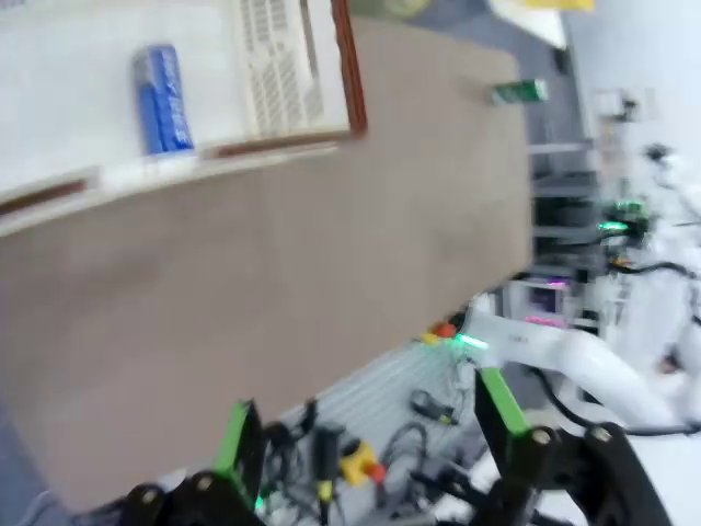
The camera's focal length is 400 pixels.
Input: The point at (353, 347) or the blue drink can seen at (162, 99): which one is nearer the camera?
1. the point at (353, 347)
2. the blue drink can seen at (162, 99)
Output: 2
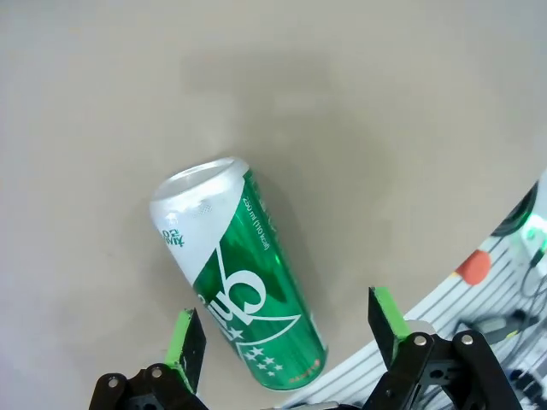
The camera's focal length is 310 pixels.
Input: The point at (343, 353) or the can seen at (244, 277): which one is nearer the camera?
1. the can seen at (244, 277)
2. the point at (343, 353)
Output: 1
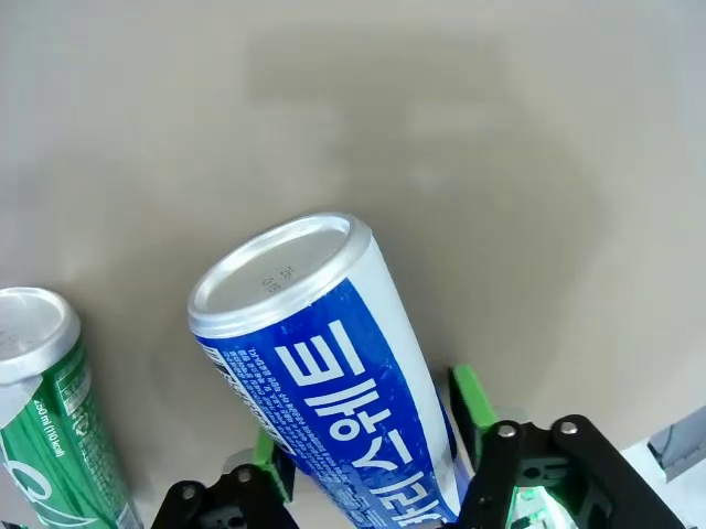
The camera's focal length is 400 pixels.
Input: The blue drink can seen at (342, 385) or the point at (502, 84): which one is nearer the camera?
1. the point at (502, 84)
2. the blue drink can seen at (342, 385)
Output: 2
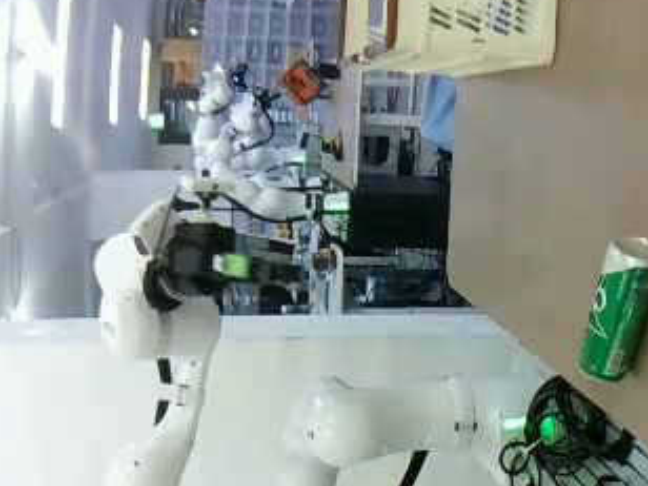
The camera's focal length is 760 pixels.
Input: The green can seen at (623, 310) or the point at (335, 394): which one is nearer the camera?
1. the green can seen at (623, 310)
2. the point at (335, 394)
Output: 1
